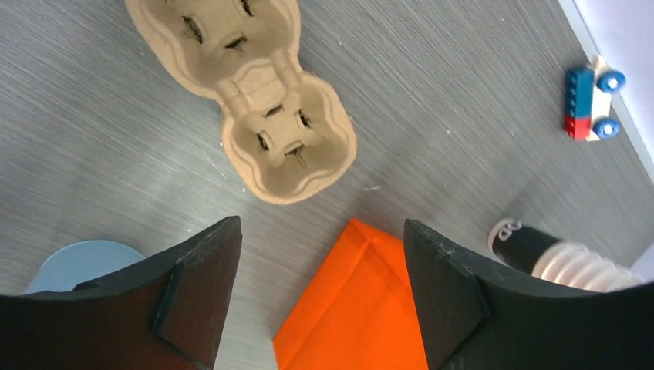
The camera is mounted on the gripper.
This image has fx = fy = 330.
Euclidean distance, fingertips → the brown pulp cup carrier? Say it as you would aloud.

One hundred ninety-nine millimetres.

